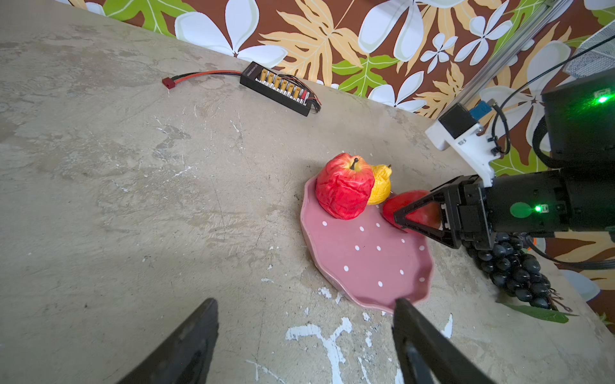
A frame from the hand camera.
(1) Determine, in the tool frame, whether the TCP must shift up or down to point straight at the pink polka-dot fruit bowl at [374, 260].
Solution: Move the gripper down.
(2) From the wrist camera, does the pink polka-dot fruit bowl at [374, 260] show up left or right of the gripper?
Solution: Right, no doubt.
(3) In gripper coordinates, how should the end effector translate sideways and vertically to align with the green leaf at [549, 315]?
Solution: Go 34.1 centimetres right and 19.5 centimetres down.
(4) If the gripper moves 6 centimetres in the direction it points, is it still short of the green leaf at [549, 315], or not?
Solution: yes
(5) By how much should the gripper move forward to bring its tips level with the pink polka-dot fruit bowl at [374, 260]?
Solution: 14.2 centimetres forward.
